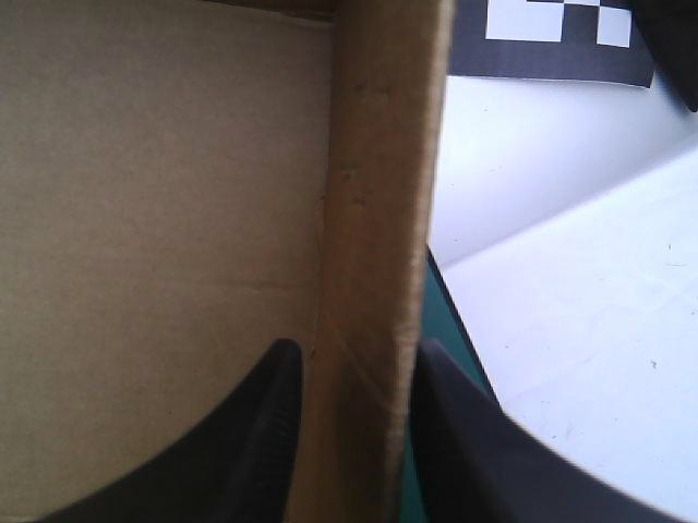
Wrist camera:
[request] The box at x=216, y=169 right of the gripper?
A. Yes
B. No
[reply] B. No
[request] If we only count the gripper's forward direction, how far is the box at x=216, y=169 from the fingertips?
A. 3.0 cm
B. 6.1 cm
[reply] B. 6.1 cm
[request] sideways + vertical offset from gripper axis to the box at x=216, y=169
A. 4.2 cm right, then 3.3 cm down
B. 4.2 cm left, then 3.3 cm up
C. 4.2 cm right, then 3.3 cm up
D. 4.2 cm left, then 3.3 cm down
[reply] B. 4.2 cm left, then 3.3 cm up
